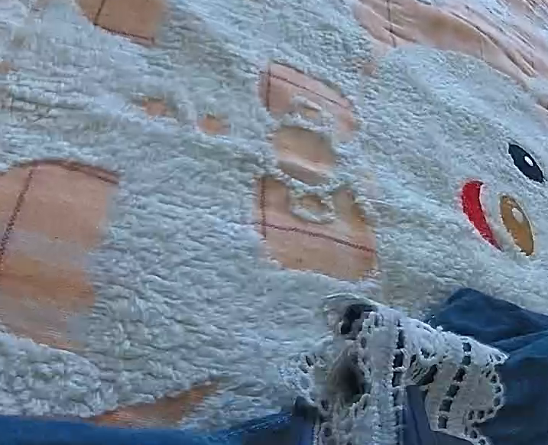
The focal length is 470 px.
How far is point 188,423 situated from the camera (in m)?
0.12

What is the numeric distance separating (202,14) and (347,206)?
0.11m

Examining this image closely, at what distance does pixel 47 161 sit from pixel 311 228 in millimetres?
93

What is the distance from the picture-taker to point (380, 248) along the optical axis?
17.4 centimetres

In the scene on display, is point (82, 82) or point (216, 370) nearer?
point (216, 370)

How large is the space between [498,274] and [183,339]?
0.14 metres

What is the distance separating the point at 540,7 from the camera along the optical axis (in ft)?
1.57

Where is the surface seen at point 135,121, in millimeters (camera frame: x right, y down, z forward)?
(-49, -36, 158)

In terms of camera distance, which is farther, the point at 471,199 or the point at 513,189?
the point at 513,189

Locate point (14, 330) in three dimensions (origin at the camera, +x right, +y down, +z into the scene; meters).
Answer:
(-0.070, 0.025, 0.108)

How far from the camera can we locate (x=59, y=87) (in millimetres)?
151

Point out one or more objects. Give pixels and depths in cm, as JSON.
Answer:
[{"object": "bed", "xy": [181, 102], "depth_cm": 17.0}]

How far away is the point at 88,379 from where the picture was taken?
0.11m

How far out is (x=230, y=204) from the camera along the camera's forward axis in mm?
157

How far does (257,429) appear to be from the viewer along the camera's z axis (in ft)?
0.39

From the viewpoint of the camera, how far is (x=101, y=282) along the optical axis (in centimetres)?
12.5

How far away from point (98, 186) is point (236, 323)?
0.198 ft

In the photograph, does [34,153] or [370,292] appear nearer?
[34,153]
